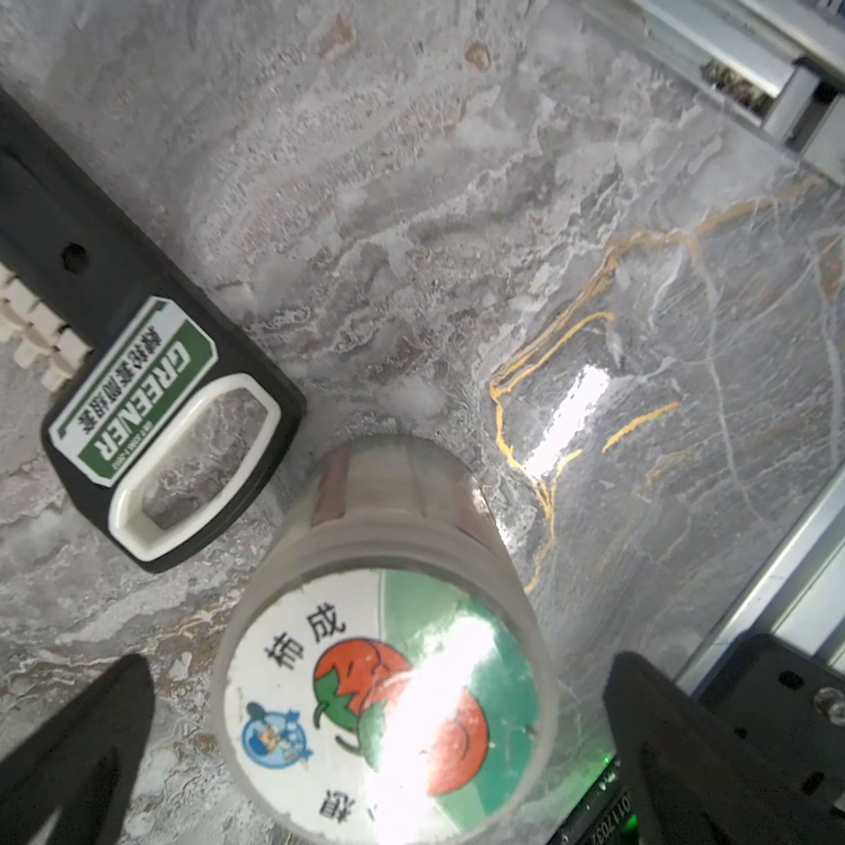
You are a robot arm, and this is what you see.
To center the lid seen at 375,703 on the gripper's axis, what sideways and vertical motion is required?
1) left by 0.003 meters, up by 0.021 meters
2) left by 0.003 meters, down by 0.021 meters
2
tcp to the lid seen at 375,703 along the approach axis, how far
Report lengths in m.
0.010 meters
